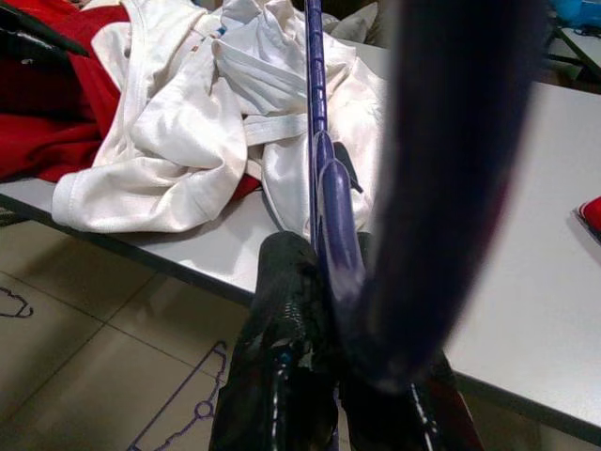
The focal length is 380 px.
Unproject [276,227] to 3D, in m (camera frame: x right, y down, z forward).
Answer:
(-0.019, 0.005, 0.283)

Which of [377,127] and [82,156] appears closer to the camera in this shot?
[82,156]

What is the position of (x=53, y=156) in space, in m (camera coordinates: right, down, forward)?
(-0.193, -0.050, 0.289)

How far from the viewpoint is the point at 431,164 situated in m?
0.061

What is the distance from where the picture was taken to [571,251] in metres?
0.310

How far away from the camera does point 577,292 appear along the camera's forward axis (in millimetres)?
274

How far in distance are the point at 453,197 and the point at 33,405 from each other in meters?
1.095

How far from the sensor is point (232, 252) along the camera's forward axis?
0.264m

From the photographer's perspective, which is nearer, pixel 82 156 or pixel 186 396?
pixel 82 156

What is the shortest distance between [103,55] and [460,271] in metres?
0.347

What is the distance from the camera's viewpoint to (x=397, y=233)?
0.067 metres

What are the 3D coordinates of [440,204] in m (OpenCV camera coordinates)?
(0.023, -0.003, 0.061)

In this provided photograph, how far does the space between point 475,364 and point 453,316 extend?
0.595ft

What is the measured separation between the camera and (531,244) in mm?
310

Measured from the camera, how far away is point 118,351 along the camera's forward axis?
37.41 inches

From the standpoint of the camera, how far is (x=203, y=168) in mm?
283

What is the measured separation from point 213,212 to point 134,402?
797mm

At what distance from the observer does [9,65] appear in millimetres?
284

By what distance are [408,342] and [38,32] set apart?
0.346 meters

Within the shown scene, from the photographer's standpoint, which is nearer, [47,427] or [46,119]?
[46,119]

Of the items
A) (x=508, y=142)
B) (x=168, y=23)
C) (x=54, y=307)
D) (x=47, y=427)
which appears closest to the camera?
(x=508, y=142)

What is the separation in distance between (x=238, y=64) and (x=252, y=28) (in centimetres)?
2.9

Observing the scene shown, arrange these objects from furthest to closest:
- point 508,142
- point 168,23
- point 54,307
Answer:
point 54,307 > point 168,23 > point 508,142
